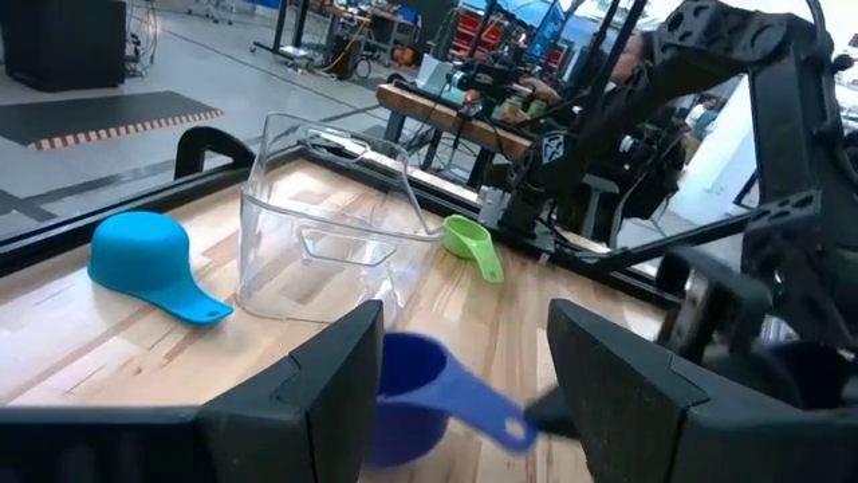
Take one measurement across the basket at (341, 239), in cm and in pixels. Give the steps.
True size: about 15.6 cm
Edge pixels: (242, 207), (432, 256)
Size in pixels = sqrt((432 - 242)^2 + (256 - 207)^2) = 196 px
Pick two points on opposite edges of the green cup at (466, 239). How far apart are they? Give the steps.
True size: about 10.0 cm
Edge pixels: (444, 223), (502, 267)
Size in pixels = sqrt((502 - 444)^2 + (267 - 223)^2) = 73 px
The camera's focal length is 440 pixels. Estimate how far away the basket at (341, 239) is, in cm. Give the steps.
Distance = focal length * true size / size in pixels = 440 * 15.6 / 196 = 35.0 cm
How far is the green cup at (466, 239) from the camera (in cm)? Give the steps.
Distance = focal length * true size / size in pixels = 440 * 10.0 / 73 = 60.3 cm
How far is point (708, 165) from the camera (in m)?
3.968
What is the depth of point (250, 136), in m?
3.134
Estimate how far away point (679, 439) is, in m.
0.060
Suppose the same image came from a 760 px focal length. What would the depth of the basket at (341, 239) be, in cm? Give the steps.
Distance = focal length * true size / size in pixels = 760 * 15.6 / 196 = 60.5 cm
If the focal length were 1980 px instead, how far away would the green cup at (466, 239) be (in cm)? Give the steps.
Distance = focal length * true size / size in pixels = 1980 * 10.0 / 73 = 271.2 cm
